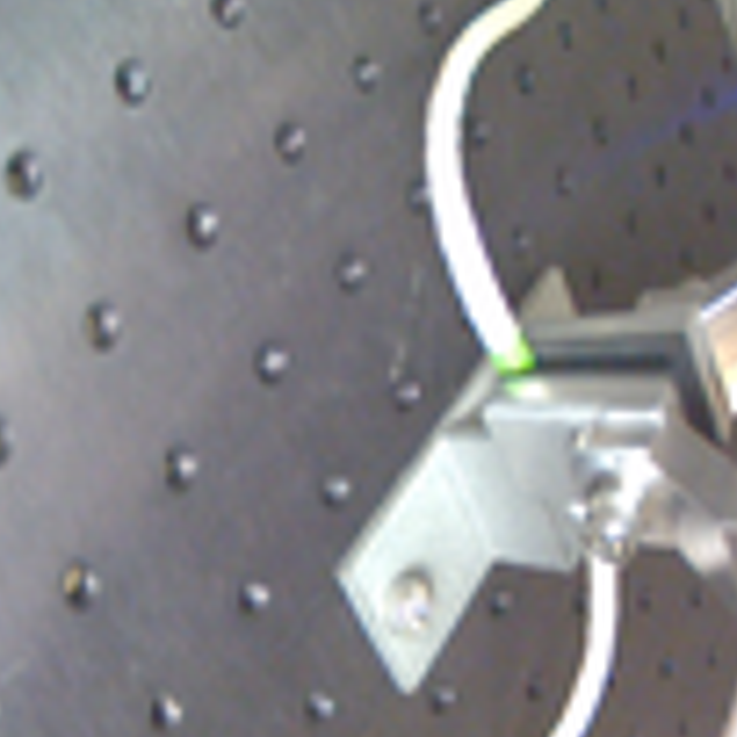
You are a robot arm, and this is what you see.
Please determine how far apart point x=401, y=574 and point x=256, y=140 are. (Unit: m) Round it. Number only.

0.07

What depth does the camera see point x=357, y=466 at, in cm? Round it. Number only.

16

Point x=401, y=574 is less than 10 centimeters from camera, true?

No

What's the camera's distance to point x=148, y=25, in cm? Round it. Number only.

14

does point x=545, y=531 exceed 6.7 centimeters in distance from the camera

Yes

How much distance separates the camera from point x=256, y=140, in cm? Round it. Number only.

15

